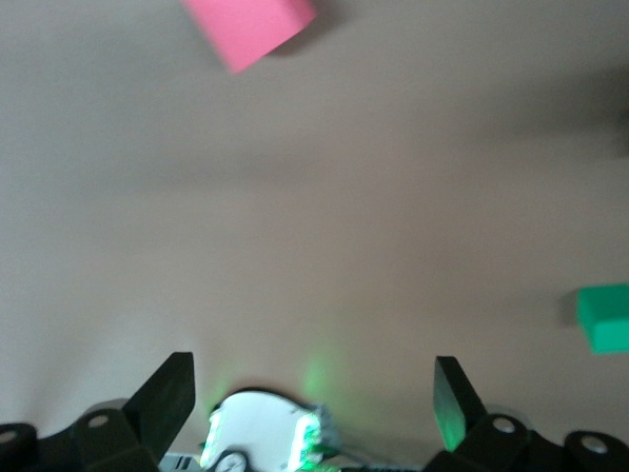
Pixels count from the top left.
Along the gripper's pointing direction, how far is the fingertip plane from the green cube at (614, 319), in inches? 9.3 in
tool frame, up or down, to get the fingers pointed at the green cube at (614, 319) Down
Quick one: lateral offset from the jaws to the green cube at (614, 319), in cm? Right by 28.3 cm
